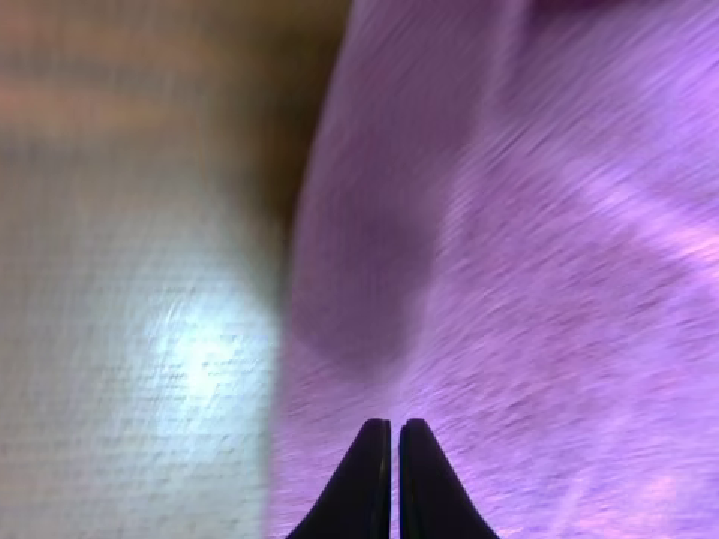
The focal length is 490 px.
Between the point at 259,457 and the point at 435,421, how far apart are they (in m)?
0.05

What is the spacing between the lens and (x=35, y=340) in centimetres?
13.0

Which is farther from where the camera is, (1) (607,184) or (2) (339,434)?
(2) (339,434)

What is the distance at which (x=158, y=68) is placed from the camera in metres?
0.12

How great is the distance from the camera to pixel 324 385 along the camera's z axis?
0.14 metres

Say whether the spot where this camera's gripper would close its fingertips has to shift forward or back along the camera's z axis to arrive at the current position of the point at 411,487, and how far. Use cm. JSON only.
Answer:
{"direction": "back", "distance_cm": 2.9}

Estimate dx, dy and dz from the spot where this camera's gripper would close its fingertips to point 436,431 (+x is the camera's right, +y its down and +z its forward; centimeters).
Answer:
(1.8, 1.6, 5.3)

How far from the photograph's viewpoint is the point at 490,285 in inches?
5.31

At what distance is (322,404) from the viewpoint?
0.471 feet

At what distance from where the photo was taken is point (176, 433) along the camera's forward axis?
14.1 cm

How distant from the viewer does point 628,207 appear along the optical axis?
12.9 cm

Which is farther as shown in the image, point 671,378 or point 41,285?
point 671,378

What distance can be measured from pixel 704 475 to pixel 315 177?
0.17 meters

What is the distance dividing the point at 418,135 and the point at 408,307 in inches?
1.83

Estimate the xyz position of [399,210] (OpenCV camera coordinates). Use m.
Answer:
(0.011, -0.016, 0.129)

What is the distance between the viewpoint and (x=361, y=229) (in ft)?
0.43

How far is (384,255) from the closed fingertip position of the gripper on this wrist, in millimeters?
53

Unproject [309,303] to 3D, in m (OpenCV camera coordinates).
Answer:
(-0.013, 0.009, 0.134)

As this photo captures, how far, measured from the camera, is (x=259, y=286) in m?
0.13

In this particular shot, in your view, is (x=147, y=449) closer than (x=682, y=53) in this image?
No

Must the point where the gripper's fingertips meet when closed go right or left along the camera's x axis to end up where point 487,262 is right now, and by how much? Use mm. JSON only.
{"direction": "right", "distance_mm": 30}

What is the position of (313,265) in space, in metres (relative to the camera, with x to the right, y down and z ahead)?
(-0.012, -0.001, 0.131)

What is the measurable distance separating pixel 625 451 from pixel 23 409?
181 mm

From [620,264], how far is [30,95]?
15.6 cm
